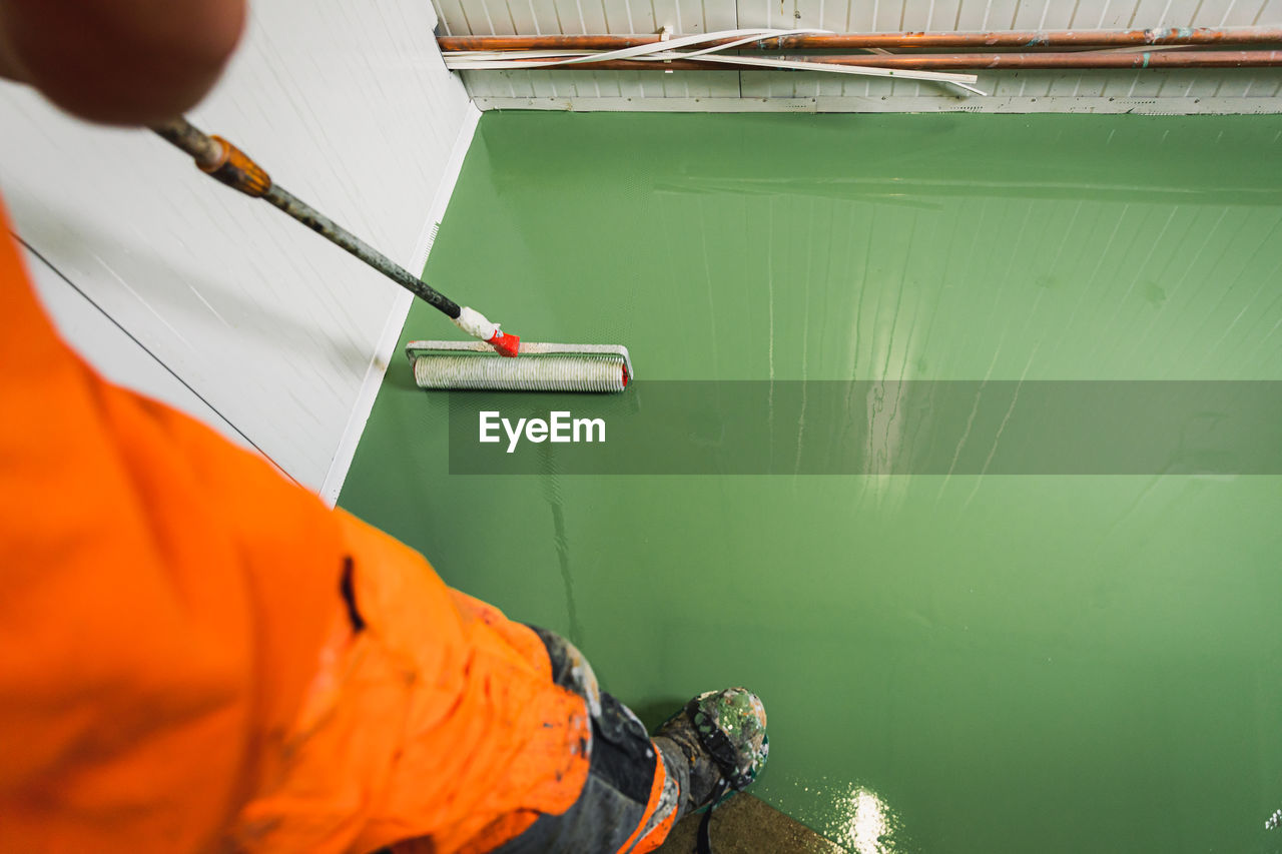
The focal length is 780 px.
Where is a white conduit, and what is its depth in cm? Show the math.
Location: (706, 56)
Edge pixels: (449, 53), (976, 80)
Apparent span = √((976 − 449)² + (80 − 53)²) = 528 px
Physical span ≈ 100.8 cm
Depth = focal length × physical span / apparent span = 780 × 100.8 / 528 = 148.9 cm
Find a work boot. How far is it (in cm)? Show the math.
Location: (714, 745)
Edge pixels: (677, 817), (751, 693)
Apparent span = √((751 − 677)² + (817 − 693)²) = 144 px
Physical span ≈ 15.6 cm
Depth = focal length × physical span / apparent span = 780 × 15.6 / 144 = 84.5 cm
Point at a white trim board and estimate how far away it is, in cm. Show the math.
Location: (398, 315)
Edge pixels: (329, 504), (475, 108)
Apparent span = √((475 − 329)² + (504 − 108)²) = 422 px
Physical span ≈ 67.1 cm
Depth = focal length × physical span / apparent span = 780 × 67.1 / 422 = 124.0 cm
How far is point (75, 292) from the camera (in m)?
0.777
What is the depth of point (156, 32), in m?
0.443
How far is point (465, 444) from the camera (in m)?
1.148
